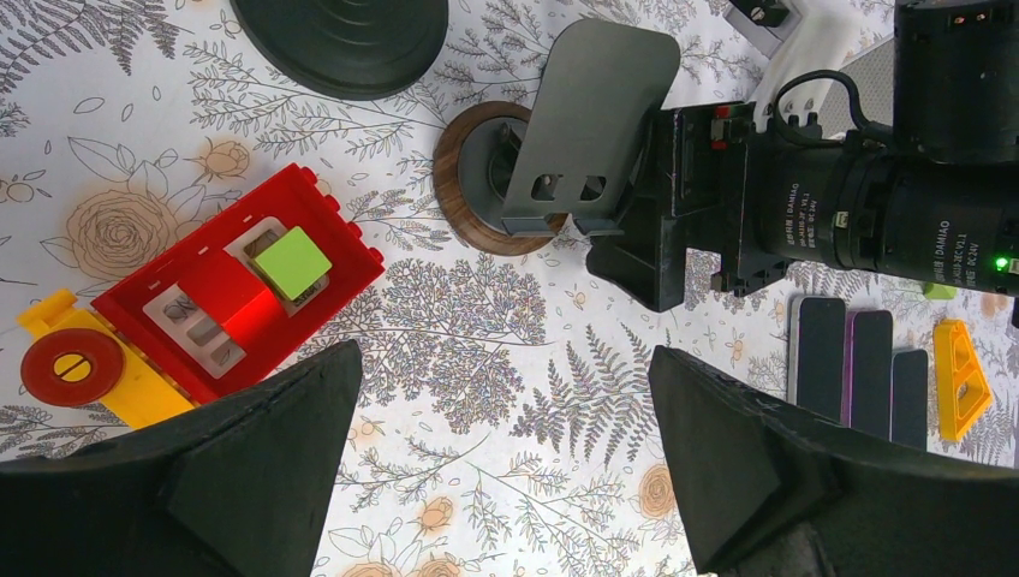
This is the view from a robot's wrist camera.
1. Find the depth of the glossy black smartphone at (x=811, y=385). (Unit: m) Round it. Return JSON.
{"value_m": 0.46}
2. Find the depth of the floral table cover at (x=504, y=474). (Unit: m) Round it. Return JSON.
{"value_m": 0.32}
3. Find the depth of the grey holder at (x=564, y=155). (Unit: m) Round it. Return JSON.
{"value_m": 0.24}
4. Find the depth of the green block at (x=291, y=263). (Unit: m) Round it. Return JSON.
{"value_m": 0.24}
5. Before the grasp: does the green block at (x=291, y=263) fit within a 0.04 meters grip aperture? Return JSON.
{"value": true}
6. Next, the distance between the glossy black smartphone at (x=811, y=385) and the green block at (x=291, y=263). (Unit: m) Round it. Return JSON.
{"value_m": 0.44}
